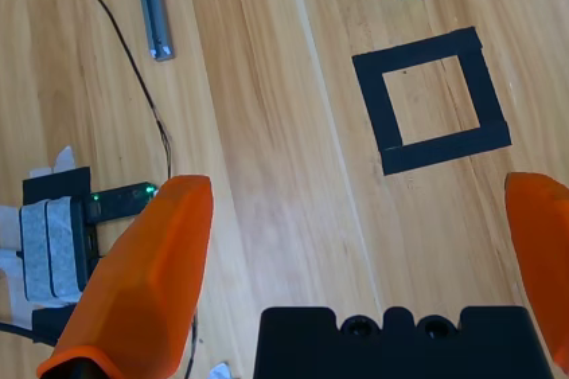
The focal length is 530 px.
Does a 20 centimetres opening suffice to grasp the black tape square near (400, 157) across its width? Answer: Yes
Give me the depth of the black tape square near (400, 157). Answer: About 16.2 inches.
